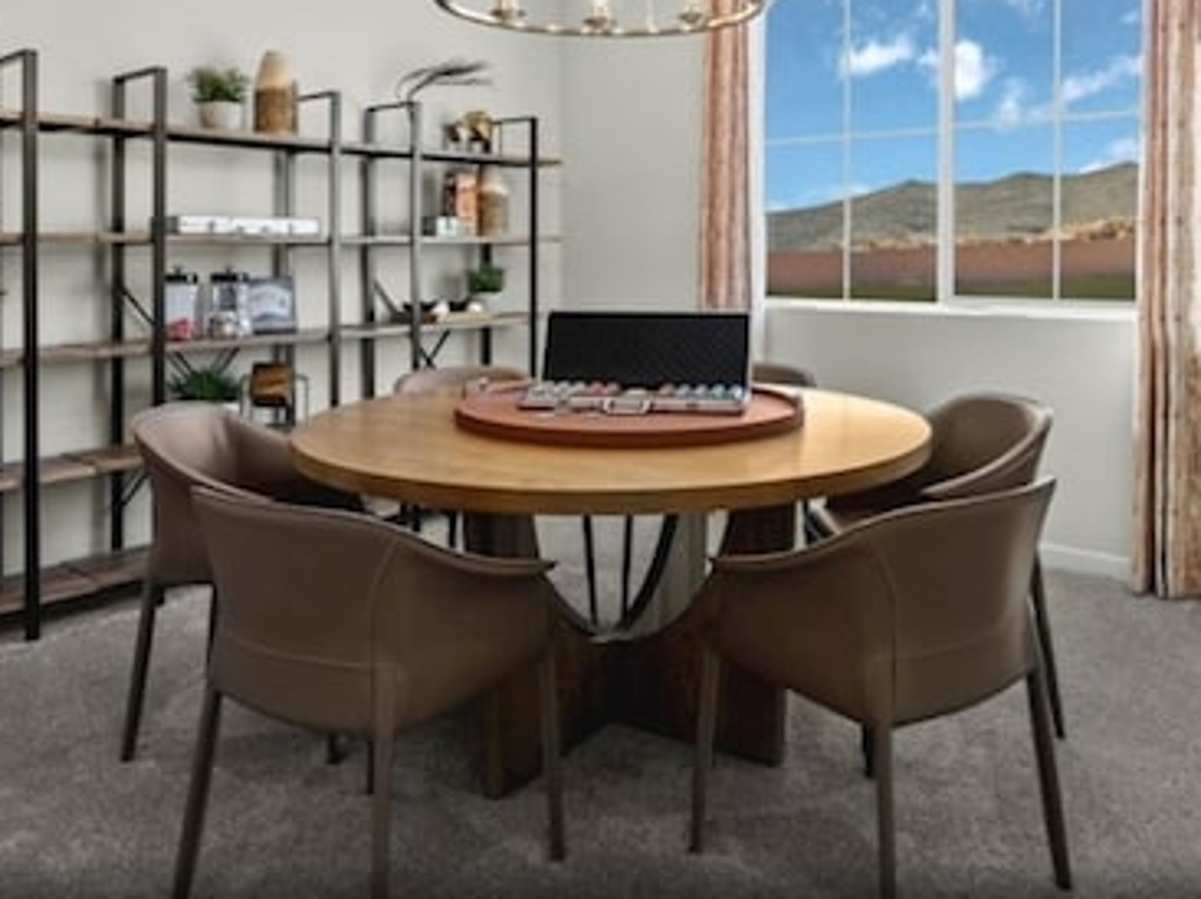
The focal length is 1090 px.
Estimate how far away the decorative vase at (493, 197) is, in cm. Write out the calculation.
Opposite edges: (493, 167), (493, 235)
Actual span ≈ 31.4 cm
Span in the image = 235 - 167 = 68 px
Distance from the camera = focal length × actual span / span in the image = 1090 × 31.4 / 68 = 503.3 cm
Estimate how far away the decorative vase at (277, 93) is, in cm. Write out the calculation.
Opposite edges: (276, 50), (273, 136)
Actual span ≈ 31.8 cm
Span in the image = √((276 - 273)² + (136 - 50)²) = 86 px
Distance from the camera = focal length × actual span / span in the image = 1090 × 31.8 / 86 = 403.0 cm
